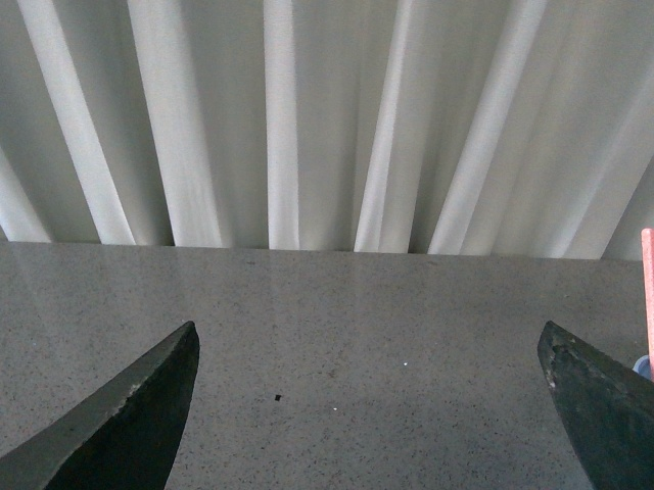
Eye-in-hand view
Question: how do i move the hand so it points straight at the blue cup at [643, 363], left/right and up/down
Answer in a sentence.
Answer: To face the blue cup at [643, 363] head-on, the hand should translate 0.260 metres to the right and 0.184 metres down.

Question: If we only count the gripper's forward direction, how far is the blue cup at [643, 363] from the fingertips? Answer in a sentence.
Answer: Depth-wise, along the approach, the blue cup at [643, 363] lies in front of the fingers by 0.170 metres.

